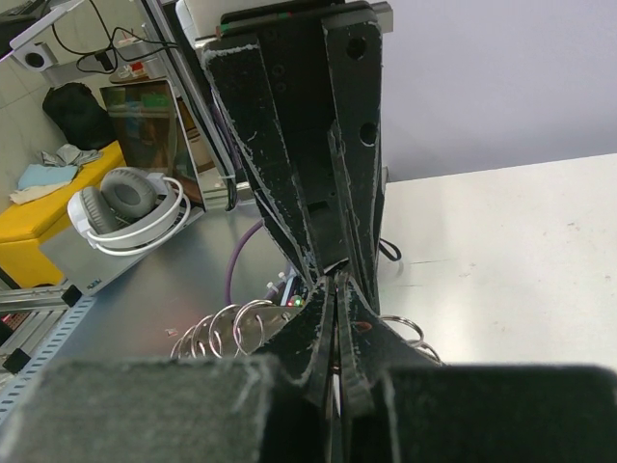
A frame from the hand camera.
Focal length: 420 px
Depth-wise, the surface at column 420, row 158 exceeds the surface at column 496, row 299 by 31.8cm.
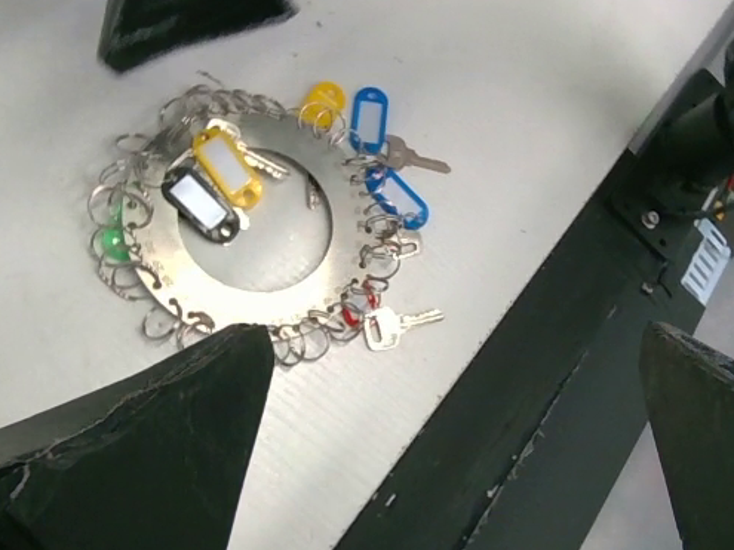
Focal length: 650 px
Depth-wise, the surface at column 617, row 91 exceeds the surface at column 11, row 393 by 16.1cm.
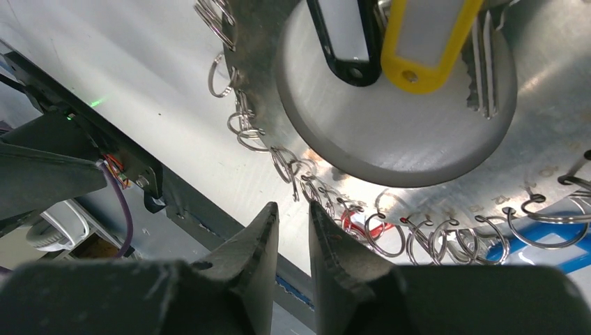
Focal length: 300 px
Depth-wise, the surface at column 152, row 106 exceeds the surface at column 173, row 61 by 4.5cm.
